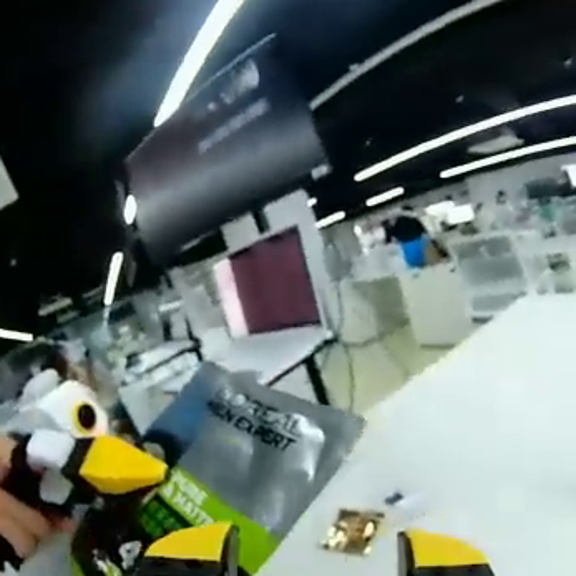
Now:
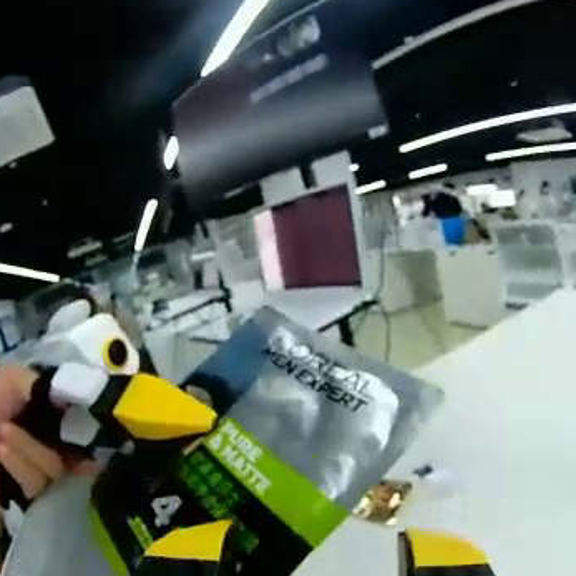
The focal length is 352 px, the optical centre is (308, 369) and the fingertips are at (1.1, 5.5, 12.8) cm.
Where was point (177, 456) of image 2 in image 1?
[137, 506]
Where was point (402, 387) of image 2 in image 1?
[327, 422]
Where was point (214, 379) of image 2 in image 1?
[166, 434]
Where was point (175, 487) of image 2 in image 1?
[136, 533]
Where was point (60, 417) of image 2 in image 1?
[38, 480]
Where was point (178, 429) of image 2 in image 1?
[134, 482]
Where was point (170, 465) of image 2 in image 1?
[131, 515]
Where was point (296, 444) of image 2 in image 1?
[235, 485]
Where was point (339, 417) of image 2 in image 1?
[271, 457]
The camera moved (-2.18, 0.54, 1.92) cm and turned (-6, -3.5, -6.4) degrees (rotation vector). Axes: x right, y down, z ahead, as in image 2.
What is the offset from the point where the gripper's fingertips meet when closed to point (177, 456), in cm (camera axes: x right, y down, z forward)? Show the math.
Same point in image 1: (137, 506)
Lens distortion: too large to triangulate
Estimated depth: about 15.9 cm
Right of the camera: about -6.3 cm
Down from the camera: about 4.2 cm
From the fingertips = (right, down, depth) - fingertips = (-6.3, 4.2, 15.9) - (1.1, 5.5, 12.8) = (-7.4, -1.3, 3.1) cm
Would closing now pinch that exact spot? no
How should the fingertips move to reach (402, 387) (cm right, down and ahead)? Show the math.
Same point in image 1: (327, 422)
Lens distortion: small
Without the rotation = (327, 422) rotated by (6, 3.5, 6.4) degrees = (344, 388)
Disparity in x = 344 - 402 = -58 px
Pixels from centre = 344 - 308 = 36 px
Depth = (focal length * move right - pixels from centre * move ahead) / disparity = (352 * (-2.18) - 36 * 1.92) / (-58) = (-767.36 - 69.12) / (-58) = -836.48 / (-58) = 14.4 cm
Right of the camera = (x - centre x) * depth / focal length = (402 - 308) * 14.4 / 352 = 3.8 cm
Down from the camera = (y - centre y) * depth / focal length = (387 - 369) * 14.4 / 352 = 0.7 cm
From the fingertips = (right, down, depth) - fingertips = (3.8, 0.7, 14.4) - (1.1, 5.5, 12.8) = (2.7, -4.8, 1.6) cm
Would closing now pinch that exact spot? no
